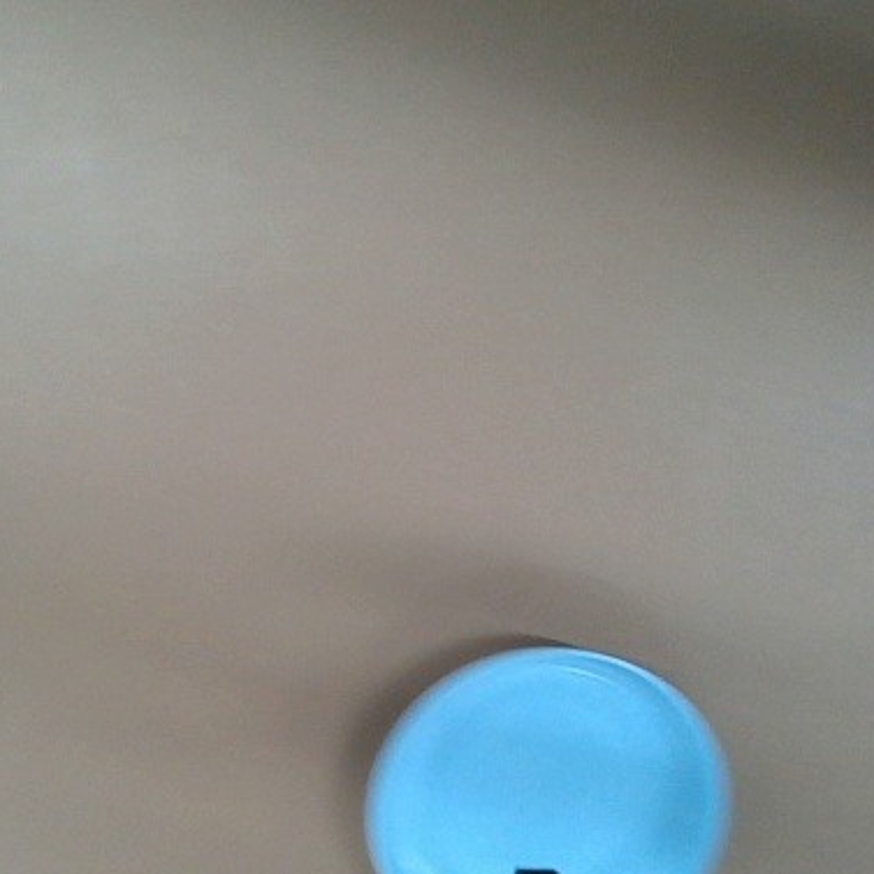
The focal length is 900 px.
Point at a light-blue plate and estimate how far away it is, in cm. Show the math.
Location: (545, 759)
Edge pixels: (368, 815), (729, 792)
Apparent size = sqrt((729 - 368)^2 + (815 - 792)^2) = 362 px
True size ≈ 20.6 cm
Depth = focal length * true size / apparent size = 900 * 20.6 / 362 = 51.2 cm
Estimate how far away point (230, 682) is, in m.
0.52
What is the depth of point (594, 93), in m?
0.45
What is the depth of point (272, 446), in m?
0.49
